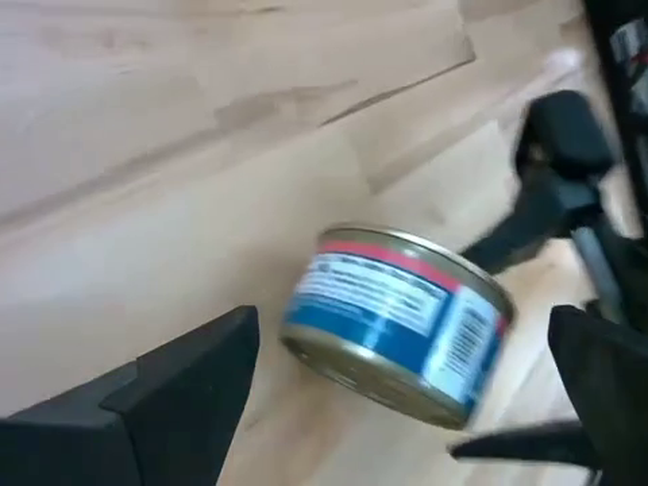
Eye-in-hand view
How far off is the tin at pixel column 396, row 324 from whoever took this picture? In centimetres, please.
Approximately 13.3 centimetres
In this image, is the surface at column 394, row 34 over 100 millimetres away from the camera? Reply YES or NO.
YES
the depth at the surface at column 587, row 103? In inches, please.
Approximately 6.9 inches
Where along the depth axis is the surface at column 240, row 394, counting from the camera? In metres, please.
Approximately 0.097 metres
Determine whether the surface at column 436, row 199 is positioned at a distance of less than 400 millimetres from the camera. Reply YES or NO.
YES
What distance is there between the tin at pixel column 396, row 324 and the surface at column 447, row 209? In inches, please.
Approximately 6.2 inches
